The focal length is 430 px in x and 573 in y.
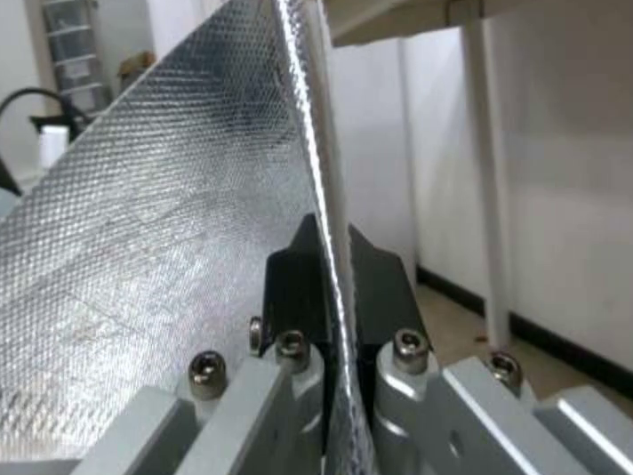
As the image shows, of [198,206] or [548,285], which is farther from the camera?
[548,285]

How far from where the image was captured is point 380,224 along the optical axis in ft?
5.15

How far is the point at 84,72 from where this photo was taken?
12.718ft

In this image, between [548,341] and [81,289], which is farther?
[548,341]

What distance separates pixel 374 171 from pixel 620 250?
0.76 m

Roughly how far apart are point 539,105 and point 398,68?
1.829 feet

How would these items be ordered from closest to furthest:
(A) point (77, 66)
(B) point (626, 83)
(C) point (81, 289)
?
(C) point (81, 289) < (B) point (626, 83) < (A) point (77, 66)

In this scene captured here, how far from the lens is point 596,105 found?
3.035 feet

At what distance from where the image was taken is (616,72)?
0.87 m

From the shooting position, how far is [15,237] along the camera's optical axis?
163 mm

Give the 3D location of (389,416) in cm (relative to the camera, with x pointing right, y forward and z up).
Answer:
(1.6, 9.5, -2.9)

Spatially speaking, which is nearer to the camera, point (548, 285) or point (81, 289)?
point (81, 289)

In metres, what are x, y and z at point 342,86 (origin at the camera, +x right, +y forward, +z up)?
(0.087, 1.436, 0.376)

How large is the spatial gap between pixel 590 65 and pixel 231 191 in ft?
3.25

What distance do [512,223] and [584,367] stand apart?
0.31 m

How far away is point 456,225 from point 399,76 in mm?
435

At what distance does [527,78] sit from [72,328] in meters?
1.13

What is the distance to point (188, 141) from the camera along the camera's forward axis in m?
0.17

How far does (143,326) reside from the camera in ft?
0.57

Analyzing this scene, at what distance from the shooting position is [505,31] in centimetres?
109.4

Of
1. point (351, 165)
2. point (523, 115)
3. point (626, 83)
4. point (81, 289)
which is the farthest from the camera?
point (351, 165)

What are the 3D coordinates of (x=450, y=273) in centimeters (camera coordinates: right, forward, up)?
(45.1, 149.0, -9.1)

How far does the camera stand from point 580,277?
3.388 feet
